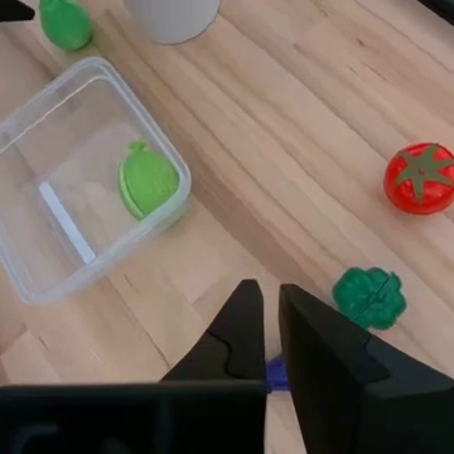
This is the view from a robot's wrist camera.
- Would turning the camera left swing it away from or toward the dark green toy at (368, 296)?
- away from
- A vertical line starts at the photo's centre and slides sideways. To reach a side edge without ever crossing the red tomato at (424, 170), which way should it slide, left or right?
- left
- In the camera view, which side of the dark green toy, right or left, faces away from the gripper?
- right
